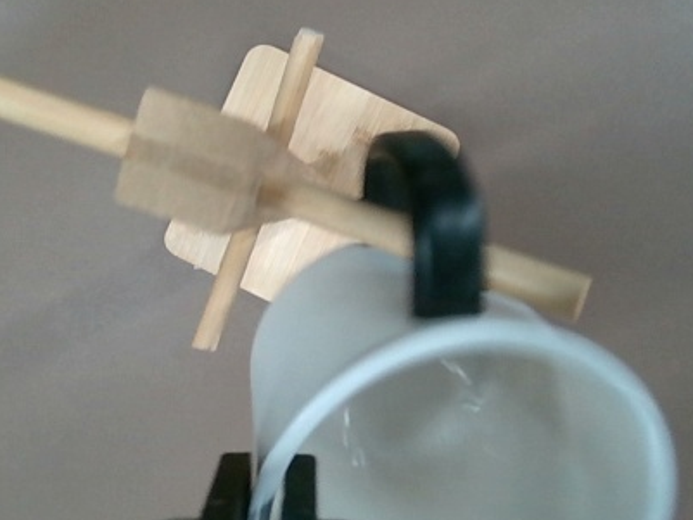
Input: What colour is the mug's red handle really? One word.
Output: Black
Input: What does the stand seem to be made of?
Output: It seems to be made of light-coloured wood.
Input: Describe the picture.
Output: A black gripper holds a white mug with a black handle, which is by a wooden stand with pegs on a plain grey-brown surface.
Input: Please tell me the depth of the spot seen at (204,163) as seen from the camera. I need it in cm.
Output: Approx. 13.6 cm.
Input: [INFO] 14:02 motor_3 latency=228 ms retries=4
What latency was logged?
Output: 228 ms
